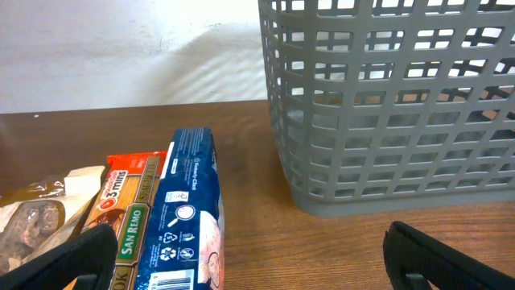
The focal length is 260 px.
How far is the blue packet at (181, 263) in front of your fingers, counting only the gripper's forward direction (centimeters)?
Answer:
6.7 cm
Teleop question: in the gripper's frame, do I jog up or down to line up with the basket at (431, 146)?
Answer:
Down
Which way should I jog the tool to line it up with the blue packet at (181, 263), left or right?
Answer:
Left
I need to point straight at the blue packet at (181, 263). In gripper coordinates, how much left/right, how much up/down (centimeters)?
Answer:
Left: 5.8 cm and down: 9.4 cm
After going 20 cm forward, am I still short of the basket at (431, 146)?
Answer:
No
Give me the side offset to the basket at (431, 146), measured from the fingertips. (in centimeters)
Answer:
Right: 18.0 cm
